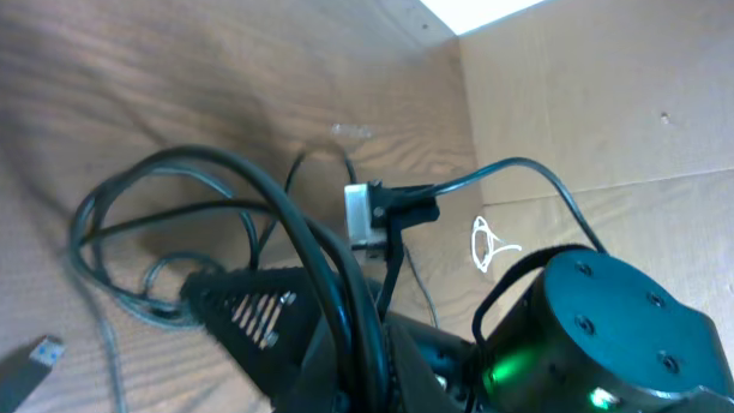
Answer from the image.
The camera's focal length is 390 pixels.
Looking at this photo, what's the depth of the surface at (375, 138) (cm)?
That's 55 cm.
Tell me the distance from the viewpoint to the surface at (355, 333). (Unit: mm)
It's about 75 mm away.
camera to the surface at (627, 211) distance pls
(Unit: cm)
That's 77 cm.
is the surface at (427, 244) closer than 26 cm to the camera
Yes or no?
No
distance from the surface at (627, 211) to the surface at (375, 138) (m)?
About 0.57 m.
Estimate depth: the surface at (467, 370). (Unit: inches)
7 in or so.
